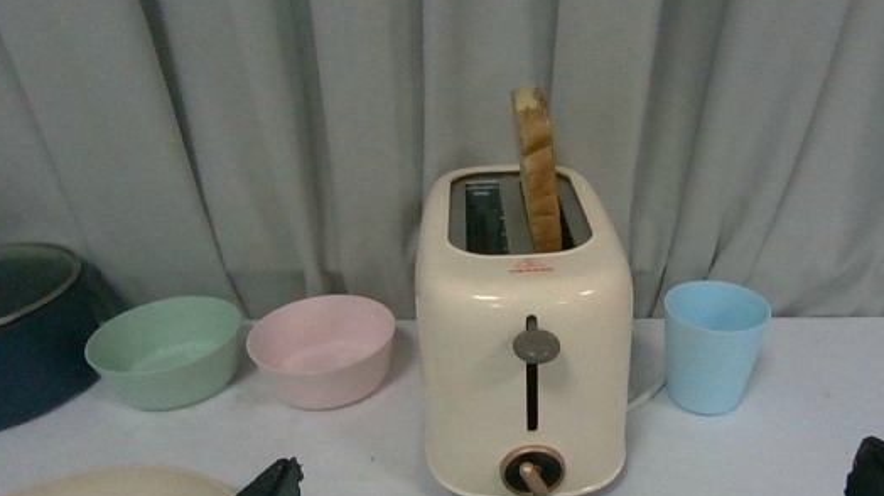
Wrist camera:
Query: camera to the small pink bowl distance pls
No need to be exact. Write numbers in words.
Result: five hundred seventy-two millimetres
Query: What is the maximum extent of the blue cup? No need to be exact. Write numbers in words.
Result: ninety-seven millimetres
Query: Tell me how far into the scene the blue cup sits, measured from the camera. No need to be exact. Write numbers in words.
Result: four hundred eighty millimetres
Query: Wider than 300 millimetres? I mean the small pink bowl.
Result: no
